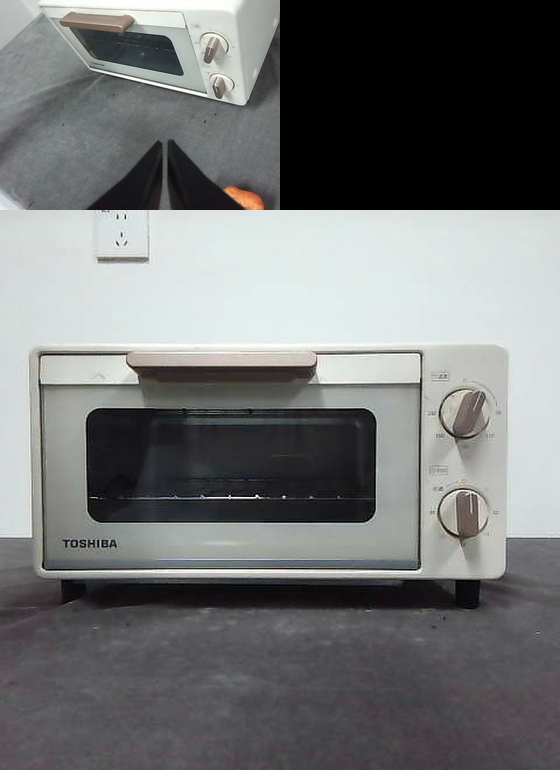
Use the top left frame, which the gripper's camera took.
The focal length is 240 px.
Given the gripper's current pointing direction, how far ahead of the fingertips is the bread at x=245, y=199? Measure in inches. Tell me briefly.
That'd be 4.9 inches.
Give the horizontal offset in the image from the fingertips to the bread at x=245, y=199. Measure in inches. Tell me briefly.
It comes to 3.9 inches right.
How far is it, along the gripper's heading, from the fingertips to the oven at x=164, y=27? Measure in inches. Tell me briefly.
Around 8.7 inches to go.
